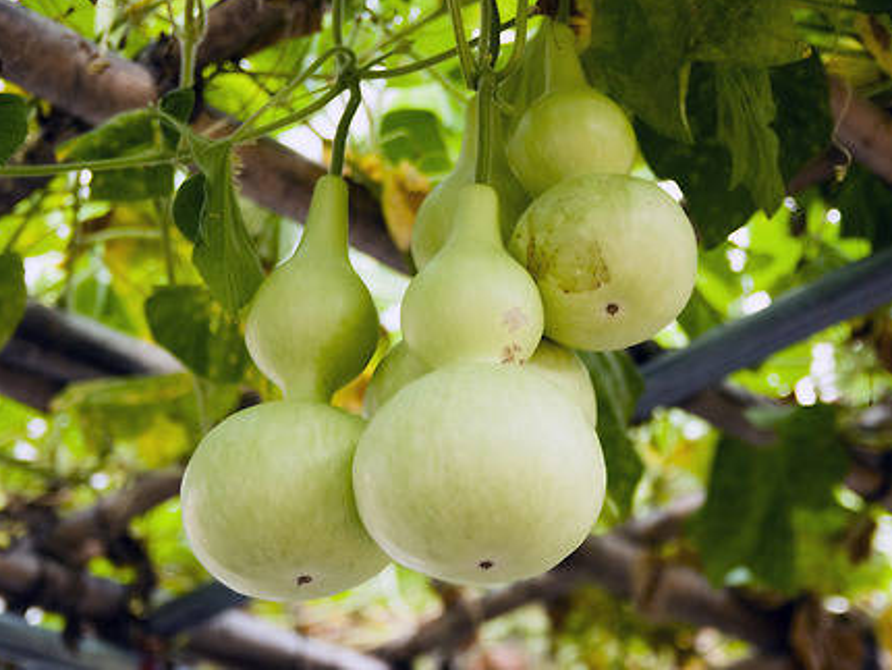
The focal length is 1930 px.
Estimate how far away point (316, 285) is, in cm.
123.6
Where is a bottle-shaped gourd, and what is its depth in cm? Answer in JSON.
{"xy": [314, 308], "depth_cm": 122.9}
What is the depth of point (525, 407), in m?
1.07
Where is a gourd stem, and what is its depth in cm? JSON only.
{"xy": [486, 125], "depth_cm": 123.3}
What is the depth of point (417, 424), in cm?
106.6
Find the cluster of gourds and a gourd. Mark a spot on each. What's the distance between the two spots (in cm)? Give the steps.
Cluster of gourds: pixel (453, 370), depth ≈ 110.3 cm
Gourd: pixel (480, 473), depth ≈ 104.8 cm
Offset in the image plane ≈ 5.7 cm
Depth offset = 110.3 − 104.8 = 5.5 cm
Distance = √(offset in the image plane² + depth offset²) = √(5.7² + 5.5²) = 7.9 cm
